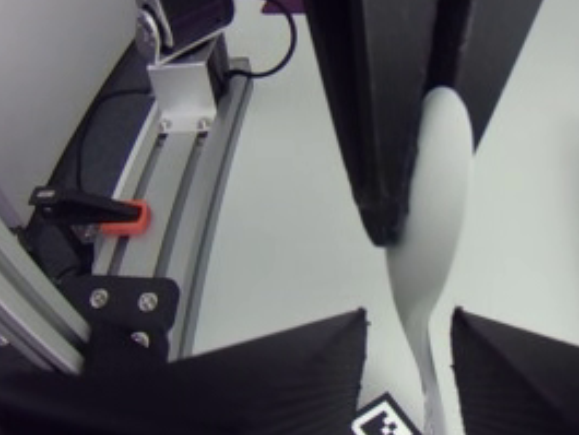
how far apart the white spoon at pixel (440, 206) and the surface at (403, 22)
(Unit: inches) 1.2 in
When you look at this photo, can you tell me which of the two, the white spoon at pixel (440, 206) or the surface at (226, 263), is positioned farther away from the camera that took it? The surface at (226, 263)
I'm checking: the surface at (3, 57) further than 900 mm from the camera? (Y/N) Y
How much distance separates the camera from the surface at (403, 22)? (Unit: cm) 7.1 cm
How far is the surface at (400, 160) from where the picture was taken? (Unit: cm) 7.7 cm
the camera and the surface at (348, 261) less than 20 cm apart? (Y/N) N
